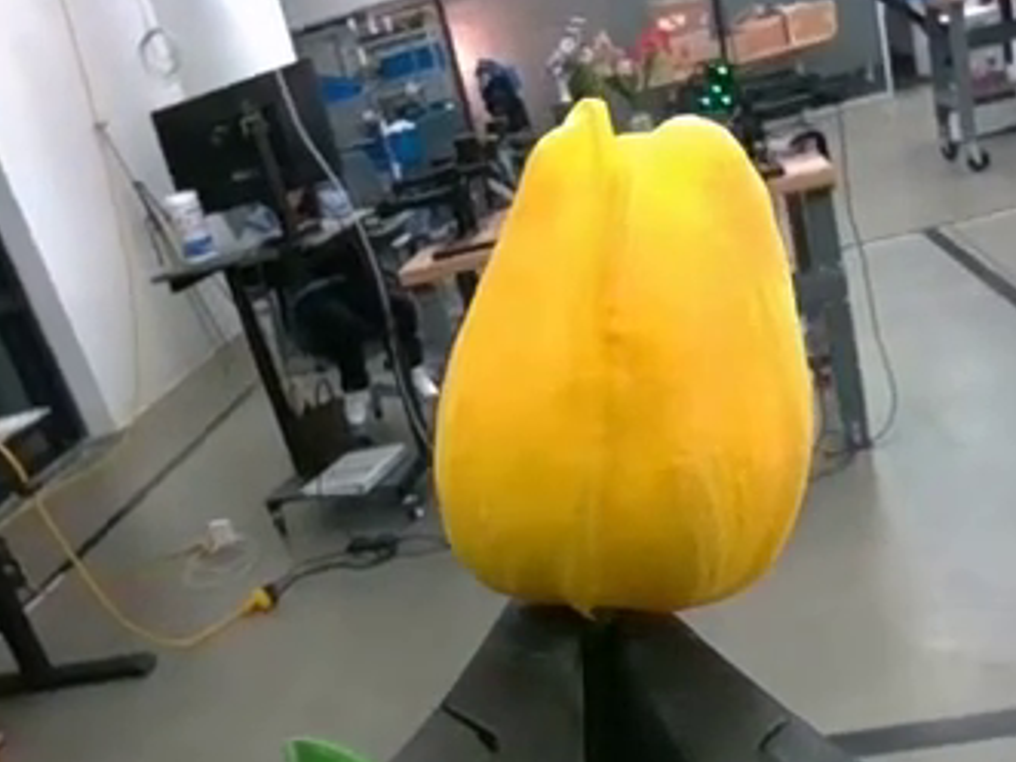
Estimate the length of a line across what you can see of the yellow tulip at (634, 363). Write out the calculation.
True span ≈ 3.5 cm
Edge pixels: (457, 335), (809, 391)
Span in the image = sqrt((809 - 457)^2 + (391 - 335)^2) = 356 px
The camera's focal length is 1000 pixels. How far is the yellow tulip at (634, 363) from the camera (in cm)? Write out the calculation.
Distance from the camera = focal length * true span / span in the image = 1000 * 3.5 / 356 = 9.8 cm
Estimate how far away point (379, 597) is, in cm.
288.5
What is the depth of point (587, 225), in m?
0.09
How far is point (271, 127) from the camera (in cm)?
287.4
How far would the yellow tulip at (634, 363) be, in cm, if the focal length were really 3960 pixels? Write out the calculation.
Distance from the camera = focal length * true span / span in the image = 3960 * 3.5 / 356 = 38.9 cm
